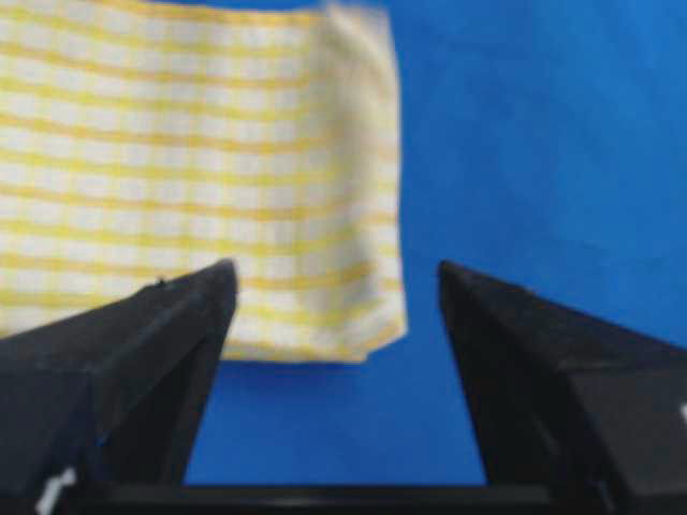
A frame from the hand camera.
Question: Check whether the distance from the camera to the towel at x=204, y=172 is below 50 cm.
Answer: yes

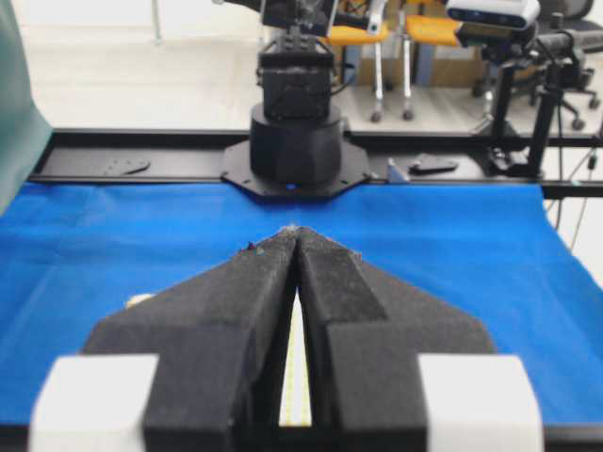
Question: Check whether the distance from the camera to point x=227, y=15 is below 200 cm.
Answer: no

